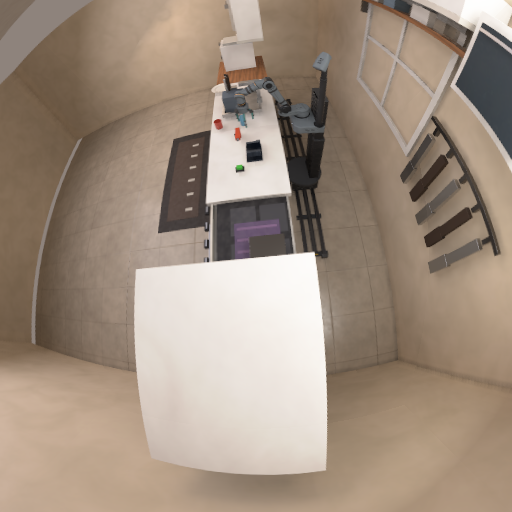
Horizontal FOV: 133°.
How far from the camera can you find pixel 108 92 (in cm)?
308.7

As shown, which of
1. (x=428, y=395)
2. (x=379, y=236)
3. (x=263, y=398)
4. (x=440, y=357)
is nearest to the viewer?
(x=263, y=398)

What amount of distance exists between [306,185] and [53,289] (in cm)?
450.0

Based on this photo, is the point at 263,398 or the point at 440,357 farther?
the point at 440,357

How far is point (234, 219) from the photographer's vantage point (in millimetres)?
1667

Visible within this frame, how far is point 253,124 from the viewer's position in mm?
1913

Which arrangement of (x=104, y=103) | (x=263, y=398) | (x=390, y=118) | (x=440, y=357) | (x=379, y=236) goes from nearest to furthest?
1. (x=263, y=398)
2. (x=440, y=357)
3. (x=390, y=118)
4. (x=379, y=236)
5. (x=104, y=103)

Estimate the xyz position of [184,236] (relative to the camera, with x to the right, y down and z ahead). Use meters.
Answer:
(-0.898, -0.245, 2.657)

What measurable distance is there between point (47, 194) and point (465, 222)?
664.3 centimetres

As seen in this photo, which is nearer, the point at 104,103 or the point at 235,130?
the point at 235,130

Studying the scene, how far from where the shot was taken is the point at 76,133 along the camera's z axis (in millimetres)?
3806

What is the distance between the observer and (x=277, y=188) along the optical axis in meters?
1.658

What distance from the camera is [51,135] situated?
308.2cm

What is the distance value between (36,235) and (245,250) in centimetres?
488.7

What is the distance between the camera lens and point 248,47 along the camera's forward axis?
6.549 ft

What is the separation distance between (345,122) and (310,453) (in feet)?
12.018

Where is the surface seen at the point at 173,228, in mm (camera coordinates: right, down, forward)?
(-1072, -357, 2706)

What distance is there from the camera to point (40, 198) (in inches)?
121.67

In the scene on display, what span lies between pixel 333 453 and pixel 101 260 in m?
3.488

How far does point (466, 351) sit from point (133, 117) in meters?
6.365

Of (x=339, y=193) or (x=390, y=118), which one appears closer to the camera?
(x=390, y=118)

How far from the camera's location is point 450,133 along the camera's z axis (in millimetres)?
889

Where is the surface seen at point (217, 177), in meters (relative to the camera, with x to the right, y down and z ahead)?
(-0.326, -0.664, 1.762)
